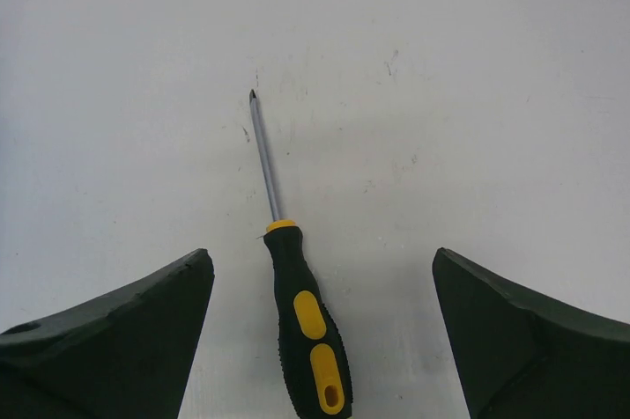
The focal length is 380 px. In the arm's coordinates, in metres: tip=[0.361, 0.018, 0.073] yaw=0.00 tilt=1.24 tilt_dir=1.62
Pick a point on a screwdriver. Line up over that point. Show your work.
Screwdriver: at (306, 323)
Going straight down, the gripper lands at: (341, 282)
Error right in the image ≈ -0.014 m
Error up in the image ≈ -0.023 m
Image right, in the arm's axes = (cos(yaw), sin(yaw)) = (cos(0.00), sin(0.00)) = (1.000, 0.000)
Image up, in the arm's axes = (-sin(yaw), cos(yaw)) = (0.000, 1.000)
Move = error right × image right + error up × image up = -0.014 × (1.000, 0.000) + (-0.023) × (0.000, 1.000) = (-0.014, -0.023) m
Goal = tip + move = (0.361, 0.018) + (-0.014, -0.023) = (0.347, -0.005) m
Length of the move = √((-0.014)² + (-0.023)²) = 0.027 m
Lined up before the move (within 0.02 m)? 0.027 ≥ 0.02, so no
